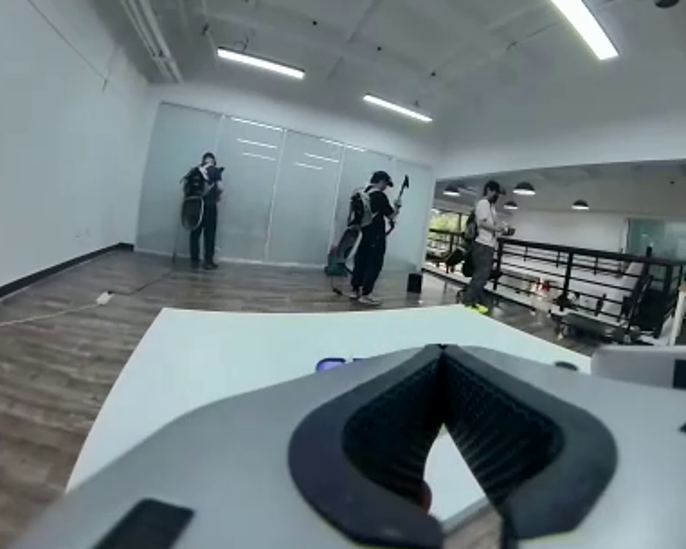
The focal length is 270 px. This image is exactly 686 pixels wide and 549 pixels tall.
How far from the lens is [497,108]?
3584 mm

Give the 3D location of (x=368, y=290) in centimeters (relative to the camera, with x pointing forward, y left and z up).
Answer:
(351.5, -31.0, -20.8)

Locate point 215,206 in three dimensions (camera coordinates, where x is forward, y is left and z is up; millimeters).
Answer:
(4310, 2053, 996)

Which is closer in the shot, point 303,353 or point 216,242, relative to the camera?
point 303,353

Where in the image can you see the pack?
(337, 366)

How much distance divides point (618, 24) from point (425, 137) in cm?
413.4

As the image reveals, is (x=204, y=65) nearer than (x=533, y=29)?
No

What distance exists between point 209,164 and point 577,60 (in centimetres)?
565.7

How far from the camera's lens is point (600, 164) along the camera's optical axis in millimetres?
2091

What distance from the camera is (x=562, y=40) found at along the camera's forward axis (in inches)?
69.46

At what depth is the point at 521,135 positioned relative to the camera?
125.10 inches

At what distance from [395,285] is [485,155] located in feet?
9.11

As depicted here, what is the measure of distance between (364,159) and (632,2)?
4677 millimetres

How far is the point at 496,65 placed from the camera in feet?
9.23

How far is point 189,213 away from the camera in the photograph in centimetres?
423.1

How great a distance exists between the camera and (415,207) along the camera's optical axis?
5.31 meters

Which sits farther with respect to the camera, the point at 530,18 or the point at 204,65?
the point at 204,65

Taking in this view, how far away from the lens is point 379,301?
351.3 cm
